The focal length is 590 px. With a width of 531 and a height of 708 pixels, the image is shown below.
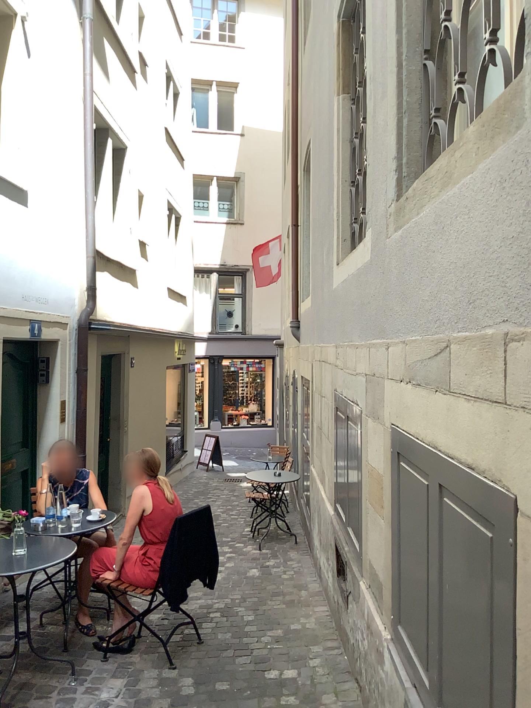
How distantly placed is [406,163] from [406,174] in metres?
0.05

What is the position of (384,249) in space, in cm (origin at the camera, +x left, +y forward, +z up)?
(-51, 257, 45)

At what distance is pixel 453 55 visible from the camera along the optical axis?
2012 mm

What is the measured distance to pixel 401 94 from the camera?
8.03ft

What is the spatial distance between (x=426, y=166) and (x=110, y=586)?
308cm

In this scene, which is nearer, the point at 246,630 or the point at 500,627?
the point at 500,627

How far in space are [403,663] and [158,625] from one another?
2.27 m

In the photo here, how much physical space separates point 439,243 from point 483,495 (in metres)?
0.78

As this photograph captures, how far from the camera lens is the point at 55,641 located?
3721mm

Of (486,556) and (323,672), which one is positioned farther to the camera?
(323,672)

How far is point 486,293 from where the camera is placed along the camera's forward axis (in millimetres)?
1402

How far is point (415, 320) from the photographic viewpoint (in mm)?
2078

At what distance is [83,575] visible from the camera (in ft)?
14.3

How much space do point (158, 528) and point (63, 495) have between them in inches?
38.0

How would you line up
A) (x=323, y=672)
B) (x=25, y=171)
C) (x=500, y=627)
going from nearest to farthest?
1. (x=500, y=627)
2. (x=323, y=672)
3. (x=25, y=171)

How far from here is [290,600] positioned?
14.3 ft

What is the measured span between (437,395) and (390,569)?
92 centimetres

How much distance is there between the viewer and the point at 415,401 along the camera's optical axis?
204 centimetres

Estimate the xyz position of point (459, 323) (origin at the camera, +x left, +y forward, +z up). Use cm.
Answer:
(-52, 161, 8)

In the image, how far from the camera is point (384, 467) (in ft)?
8.23

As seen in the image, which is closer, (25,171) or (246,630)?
(246,630)

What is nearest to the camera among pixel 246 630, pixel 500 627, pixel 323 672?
pixel 500 627

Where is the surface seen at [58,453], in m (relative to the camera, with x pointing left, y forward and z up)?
(1.48, 4.20, -0.72)
